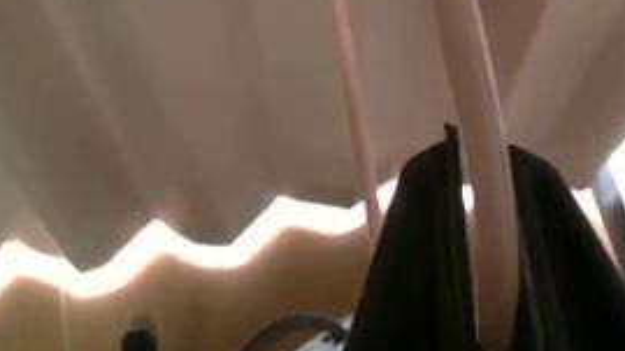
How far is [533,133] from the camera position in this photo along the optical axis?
1072 mm

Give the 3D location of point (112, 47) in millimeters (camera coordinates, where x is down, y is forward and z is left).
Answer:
(-115, 716, 177)

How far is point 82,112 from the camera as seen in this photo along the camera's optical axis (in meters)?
0.802

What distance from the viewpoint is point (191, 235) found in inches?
43.77

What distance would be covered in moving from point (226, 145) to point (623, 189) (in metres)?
0.645

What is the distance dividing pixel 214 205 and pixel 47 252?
230mm

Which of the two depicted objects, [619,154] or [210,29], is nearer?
[210,29]

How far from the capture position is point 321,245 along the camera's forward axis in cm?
115.4

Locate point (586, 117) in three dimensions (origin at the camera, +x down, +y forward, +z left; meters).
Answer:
(-0.085, 1.043, -0.399)

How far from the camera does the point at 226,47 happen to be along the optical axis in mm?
752

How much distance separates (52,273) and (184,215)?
8.26 inches

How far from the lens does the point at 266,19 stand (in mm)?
726

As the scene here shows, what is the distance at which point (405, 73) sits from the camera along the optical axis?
0.825 m

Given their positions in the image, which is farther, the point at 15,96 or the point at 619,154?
the point at 619,154

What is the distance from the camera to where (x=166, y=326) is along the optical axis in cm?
109.5

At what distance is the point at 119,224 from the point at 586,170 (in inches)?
27.12

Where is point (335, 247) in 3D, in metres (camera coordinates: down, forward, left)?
(0.111, 1.153, -0.041)

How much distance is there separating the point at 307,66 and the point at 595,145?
50.3 centimetres

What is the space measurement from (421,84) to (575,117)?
324 mm

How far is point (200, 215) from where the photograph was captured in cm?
108.1
